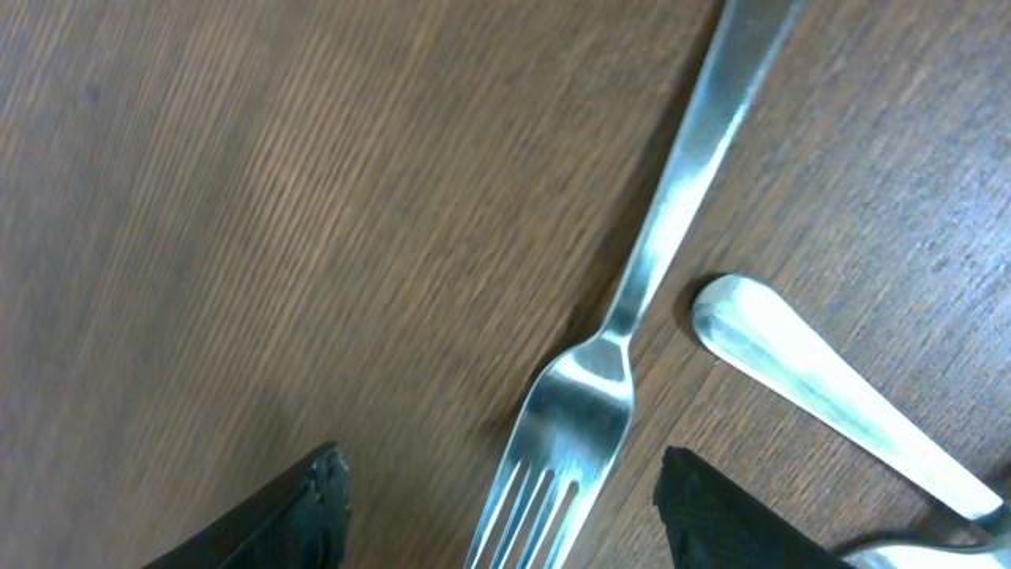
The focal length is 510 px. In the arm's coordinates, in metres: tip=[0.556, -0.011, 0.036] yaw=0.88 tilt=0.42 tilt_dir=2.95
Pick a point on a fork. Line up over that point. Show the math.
Fork: pixel (571, 432)
Where the gripper would land: (532, 408)
Gap right in the picture ≈ 0.010 m
Gap up in the picture ≈ -0.005 m
Picture right, in the arm's axes = (cos(yaw), sin(yaw)) = (cos(0.88), sin(0.88)) = (0.637, 0.771)
Picture up, in the arm's axes = (-sin(yaw), cos(yaw)) = (-0.771, 0.637)
Move = gap right × picture right + gap up × picture up = 0.010 × (0.637, 0.771) + (-0.005) × (-0.771, 0.637) = (0.010, 0.005) m
Target = tip + move = (0.556, -0.011) + (0.010, 0.005) = (0.566, -0.006) m
Distance to move = √(0.010² + 0.005²) = 0.011 m
Lined up before the move (within 0.02 m)? 0.011 < 0.02, so yes
